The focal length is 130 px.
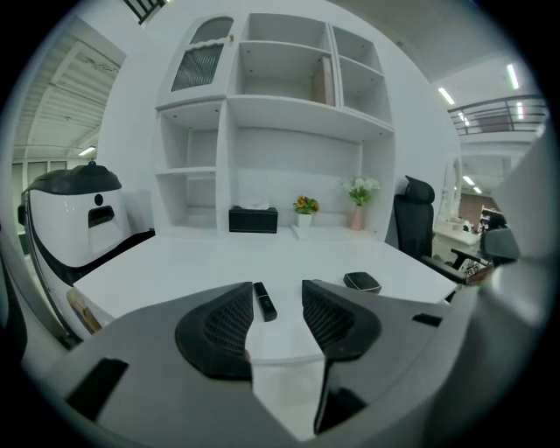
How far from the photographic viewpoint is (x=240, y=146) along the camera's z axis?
23.10 inches

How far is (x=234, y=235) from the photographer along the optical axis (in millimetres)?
504

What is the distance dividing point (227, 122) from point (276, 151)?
0.940ft

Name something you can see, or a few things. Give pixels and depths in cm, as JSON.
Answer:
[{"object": "square compact", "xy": [362, 282], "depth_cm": 23.5}, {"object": "lipstick tube", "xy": [263, 300], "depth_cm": 18.7}]

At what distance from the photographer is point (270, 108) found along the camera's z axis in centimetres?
40.6

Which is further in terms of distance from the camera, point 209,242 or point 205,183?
point 205,183

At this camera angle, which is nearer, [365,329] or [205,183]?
[365,329]

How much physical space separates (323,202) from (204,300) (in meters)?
0.717

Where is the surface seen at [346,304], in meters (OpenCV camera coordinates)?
(0.035, 0.043, 0.057)

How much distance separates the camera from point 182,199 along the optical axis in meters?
0.566

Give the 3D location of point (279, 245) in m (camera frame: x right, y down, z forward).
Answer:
(0.006, 0.087, 0.453)

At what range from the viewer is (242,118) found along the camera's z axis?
481 mm

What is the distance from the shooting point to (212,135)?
55.6 cm

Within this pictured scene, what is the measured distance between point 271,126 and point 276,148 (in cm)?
11.2

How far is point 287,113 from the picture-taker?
1.424ft

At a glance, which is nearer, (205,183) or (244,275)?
(244,275)

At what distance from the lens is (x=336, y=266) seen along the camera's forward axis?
0.333 meters

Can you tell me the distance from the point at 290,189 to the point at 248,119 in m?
0.388
